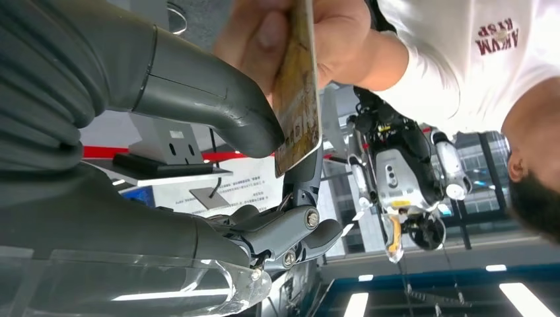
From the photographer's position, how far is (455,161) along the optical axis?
55.50 inches

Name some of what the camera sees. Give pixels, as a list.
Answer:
- ID card (297, 86)

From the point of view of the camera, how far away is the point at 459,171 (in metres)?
1.408
